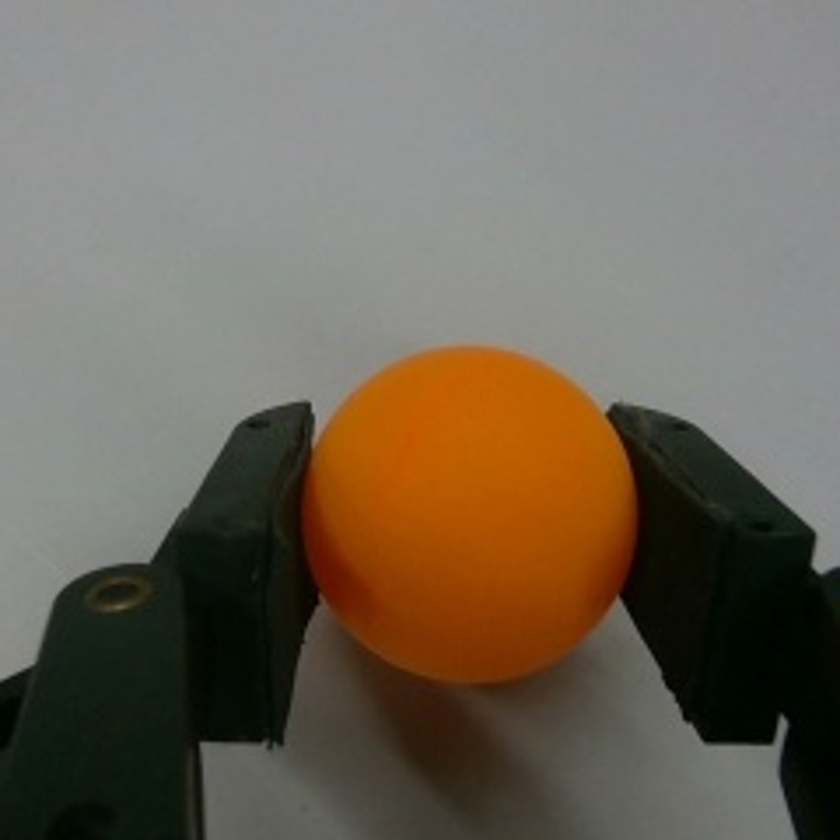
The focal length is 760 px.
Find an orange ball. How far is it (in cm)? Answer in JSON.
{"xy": [467, 495], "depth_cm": 7.1}
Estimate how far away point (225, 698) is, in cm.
7.1
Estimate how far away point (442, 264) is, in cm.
14.9
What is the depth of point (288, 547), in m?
0.078
